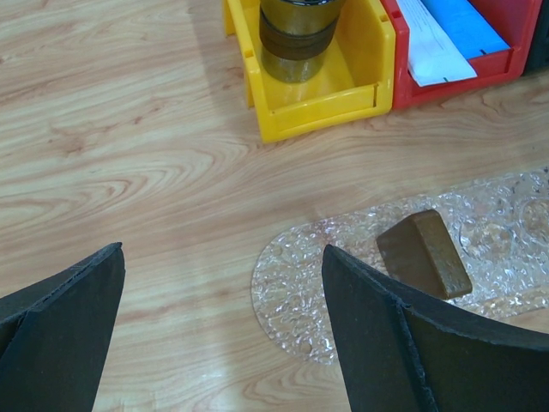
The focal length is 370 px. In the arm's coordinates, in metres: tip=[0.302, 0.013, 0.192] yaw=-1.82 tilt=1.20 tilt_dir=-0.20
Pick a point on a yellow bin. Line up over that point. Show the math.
Yellow bin: at (346, 94)
Where the gripper would land: (244, 293)
Error right in the image: about 0.091 m
Error up in the image: about 0.163 m
Image right, in the arm's axes = (cos(yaw), sin(yaw)) = (cos(-1.82), sin(-1.82)) = (-0.247, -0.969)
Image up, in the arm's axes = (-sin(yaw), cos(yaw)) = (0.969, -0.247)
Move = error right * image right + error up * image up = 0.091 * (-0.247, -0.969) + 0.163 * (0.969, -0.247) = (0.135, -0.128) m
New position = tip + move = (0.302, 0.013) + (0.135, -0.128) = (0.437, -0.115) m
Distance to move = sqrt(0.135^2 + (-0.128)^2) = 0.186 m
Lined up to begin with (within 0.02 m)? 0.186 >= 0.02, so no
